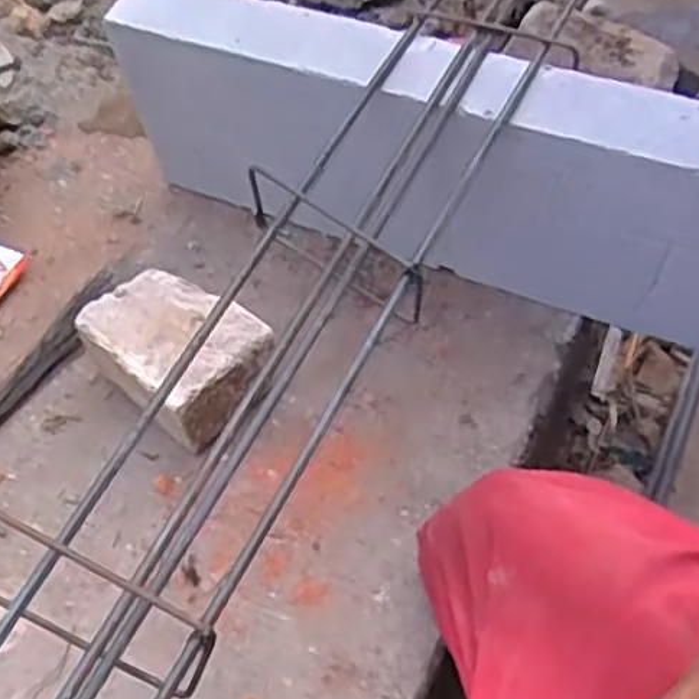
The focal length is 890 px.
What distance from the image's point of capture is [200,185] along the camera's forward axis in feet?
2.976

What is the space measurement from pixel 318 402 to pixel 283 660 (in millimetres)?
234

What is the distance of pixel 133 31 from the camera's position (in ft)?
2.516

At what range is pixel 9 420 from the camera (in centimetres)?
78.9

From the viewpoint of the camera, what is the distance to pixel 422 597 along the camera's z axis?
2.159 feet

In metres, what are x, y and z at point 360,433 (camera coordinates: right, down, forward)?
(0.010, 0.070, 0.743)

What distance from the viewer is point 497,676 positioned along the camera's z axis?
1.686 ft

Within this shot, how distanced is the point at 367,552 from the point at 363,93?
35.4 centimetres

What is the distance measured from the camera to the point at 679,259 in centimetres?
67.7

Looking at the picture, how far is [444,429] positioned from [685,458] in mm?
286

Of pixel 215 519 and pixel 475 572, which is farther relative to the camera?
pixel 215 519

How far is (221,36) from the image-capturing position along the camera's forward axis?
736mm

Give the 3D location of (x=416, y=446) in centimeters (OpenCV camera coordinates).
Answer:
(5.6, 8.0, 73.3)

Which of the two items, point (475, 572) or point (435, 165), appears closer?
point (475, 572)

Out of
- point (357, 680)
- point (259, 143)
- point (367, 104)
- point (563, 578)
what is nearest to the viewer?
point (563, 578)

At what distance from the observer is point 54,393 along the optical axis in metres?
0.798

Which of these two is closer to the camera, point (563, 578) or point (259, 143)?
point (563, 578)

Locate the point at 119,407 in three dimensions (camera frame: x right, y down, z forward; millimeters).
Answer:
(-197, 50, 780)

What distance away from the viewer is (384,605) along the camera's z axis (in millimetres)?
658

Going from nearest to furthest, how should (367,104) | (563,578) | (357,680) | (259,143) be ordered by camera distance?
(563,578), (357,680), (367,104), (259,143)

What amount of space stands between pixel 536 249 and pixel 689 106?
6.35 inches

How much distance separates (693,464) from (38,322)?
2.109 ft

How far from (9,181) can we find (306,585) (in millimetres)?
566
